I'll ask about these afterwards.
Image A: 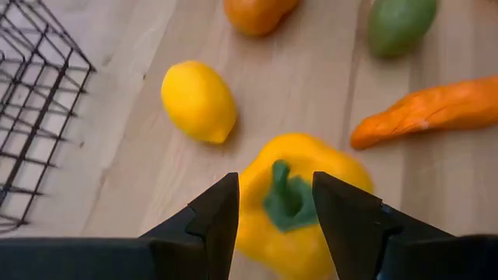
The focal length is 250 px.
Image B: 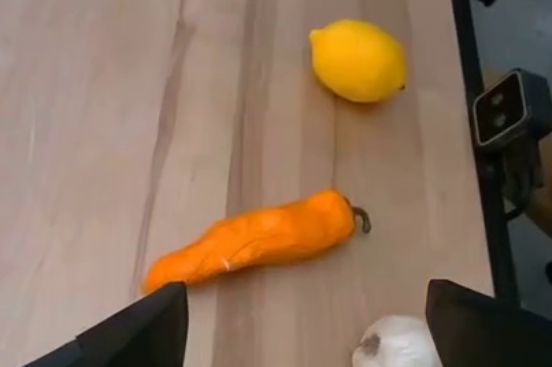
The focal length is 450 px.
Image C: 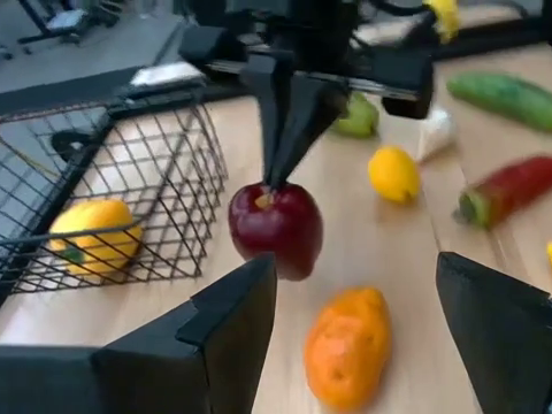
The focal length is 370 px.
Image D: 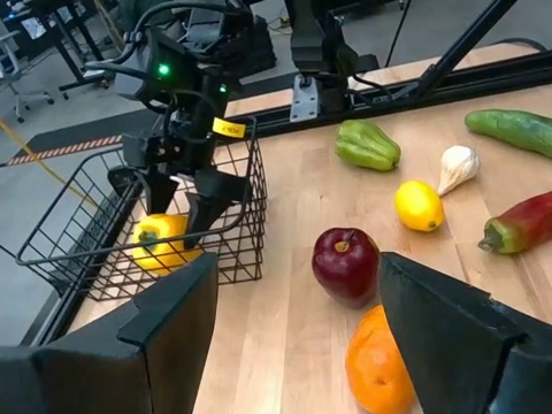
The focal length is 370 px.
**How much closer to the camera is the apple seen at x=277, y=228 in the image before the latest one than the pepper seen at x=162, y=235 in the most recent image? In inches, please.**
7.5 inches

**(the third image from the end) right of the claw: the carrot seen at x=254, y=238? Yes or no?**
no

